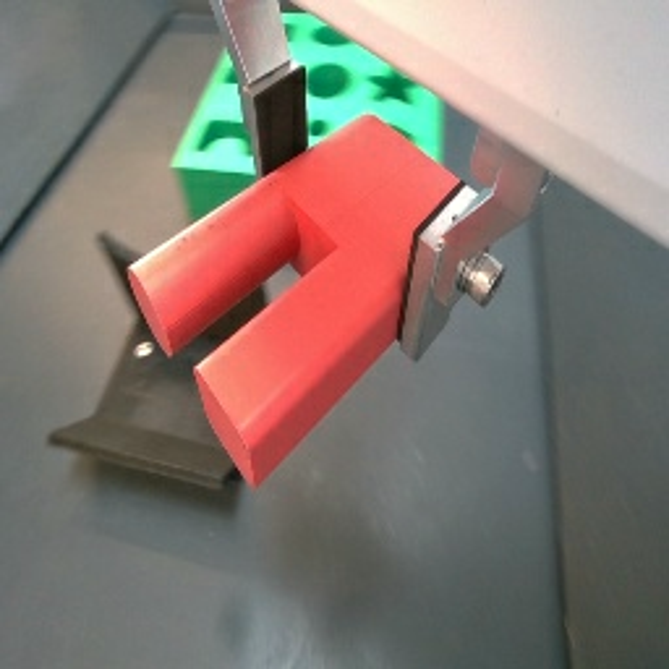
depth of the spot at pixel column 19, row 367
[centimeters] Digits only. 32.8
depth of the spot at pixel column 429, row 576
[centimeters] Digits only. 24.7
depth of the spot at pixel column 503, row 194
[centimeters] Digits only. 10.0
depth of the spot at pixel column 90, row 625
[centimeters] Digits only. 24.2
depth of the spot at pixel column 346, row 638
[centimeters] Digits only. 23.4
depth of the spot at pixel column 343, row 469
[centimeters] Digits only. 28.0
